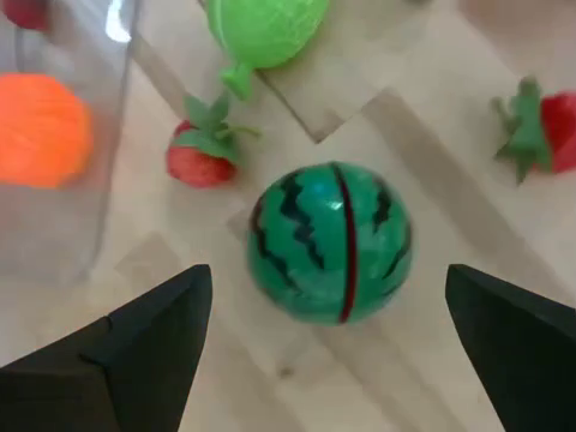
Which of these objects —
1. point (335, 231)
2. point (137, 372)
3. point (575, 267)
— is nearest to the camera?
point (137, 372)

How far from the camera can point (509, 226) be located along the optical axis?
16.8cm

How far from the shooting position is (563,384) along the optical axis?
6.6cm

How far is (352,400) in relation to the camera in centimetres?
18.0

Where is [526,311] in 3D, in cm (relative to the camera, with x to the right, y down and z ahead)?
(4.7, 1.9, 7.5)

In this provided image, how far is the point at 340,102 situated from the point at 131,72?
0.356ft

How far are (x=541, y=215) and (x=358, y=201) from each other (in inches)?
3.80

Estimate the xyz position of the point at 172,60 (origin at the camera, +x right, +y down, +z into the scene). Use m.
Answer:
(-0.058, -0.078, 0.198)

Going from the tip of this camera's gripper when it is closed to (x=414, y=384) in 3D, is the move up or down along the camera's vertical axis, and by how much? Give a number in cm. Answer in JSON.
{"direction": "down", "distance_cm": 5.9}

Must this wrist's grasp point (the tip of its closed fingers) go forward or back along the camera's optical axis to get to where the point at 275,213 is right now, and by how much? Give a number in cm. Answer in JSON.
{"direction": "forward", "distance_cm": 2.3}

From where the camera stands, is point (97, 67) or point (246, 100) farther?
point (97, 67)

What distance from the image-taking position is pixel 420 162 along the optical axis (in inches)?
6.90

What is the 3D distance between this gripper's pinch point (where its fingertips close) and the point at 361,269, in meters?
0.02

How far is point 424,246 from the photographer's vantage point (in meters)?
0.17

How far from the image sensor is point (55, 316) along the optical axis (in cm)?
20.8

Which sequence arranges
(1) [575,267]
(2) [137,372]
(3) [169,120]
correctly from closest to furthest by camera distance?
(2) [137,372]
(1) [575,267]
(3) [169,120]

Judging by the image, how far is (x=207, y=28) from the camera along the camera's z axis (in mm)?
195

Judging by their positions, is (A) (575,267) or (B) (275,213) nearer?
(B) (275,213)

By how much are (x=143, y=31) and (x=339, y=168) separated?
0.14m

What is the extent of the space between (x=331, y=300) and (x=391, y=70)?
11.3cm

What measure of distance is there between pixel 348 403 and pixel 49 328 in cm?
15.8

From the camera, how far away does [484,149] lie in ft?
0.56

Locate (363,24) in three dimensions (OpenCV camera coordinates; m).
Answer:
(0.035, -0.090, 0.181)

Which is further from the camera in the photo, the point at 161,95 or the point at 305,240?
the point at 161,95

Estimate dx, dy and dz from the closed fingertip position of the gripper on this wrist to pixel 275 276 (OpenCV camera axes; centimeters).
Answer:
(-1.9, 0.3, 2.4)

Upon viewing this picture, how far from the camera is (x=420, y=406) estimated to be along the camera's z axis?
17.4cm

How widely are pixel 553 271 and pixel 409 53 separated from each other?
11.6cm
